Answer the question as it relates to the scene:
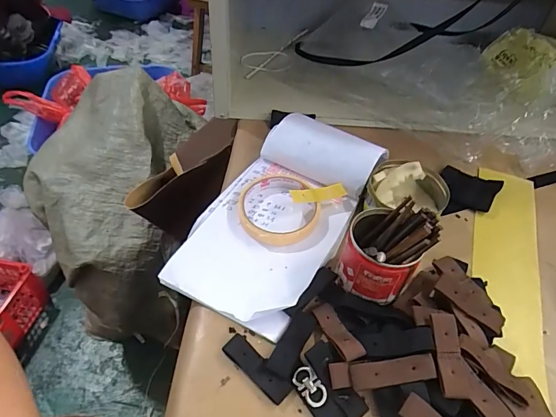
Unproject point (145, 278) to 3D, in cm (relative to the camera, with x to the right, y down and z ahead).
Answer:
(-27.7, 14.7, 81.6)

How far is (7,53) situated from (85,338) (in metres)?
1.752

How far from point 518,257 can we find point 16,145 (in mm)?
1939

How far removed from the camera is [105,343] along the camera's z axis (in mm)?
1055

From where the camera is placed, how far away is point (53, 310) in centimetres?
113.1

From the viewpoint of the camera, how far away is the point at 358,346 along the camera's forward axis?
318mm

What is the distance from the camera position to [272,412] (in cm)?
29.7

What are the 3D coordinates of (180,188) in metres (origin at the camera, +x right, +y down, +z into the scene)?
(-0.161, -0.034, 0.645)

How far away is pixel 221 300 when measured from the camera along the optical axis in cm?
34.8

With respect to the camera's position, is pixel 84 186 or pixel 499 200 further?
pixel 84 186

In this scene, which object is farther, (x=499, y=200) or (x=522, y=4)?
(x=522, y=4)

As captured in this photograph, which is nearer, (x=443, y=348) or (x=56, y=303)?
(x=443, y=348)

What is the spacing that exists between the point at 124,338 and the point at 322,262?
0.857m

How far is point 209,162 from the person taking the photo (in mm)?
599

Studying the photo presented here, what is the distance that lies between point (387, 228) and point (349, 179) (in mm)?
99

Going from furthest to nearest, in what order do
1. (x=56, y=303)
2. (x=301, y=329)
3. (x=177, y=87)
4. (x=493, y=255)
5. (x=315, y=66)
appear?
(x=177, y=87), (x=56, y=303), (x=315, y=66), (x=493, y=255), (x=301, y=329)

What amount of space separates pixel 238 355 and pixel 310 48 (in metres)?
0.604

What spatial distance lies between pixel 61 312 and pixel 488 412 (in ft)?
3.783

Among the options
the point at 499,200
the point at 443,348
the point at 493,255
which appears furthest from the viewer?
the point at 499,200

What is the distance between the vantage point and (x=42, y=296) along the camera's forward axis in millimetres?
1126

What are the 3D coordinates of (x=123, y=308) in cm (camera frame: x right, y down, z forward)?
(-33.5, 21.6, 84.8)

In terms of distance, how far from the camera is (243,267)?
0.376m

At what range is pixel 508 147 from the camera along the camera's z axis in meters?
0.529
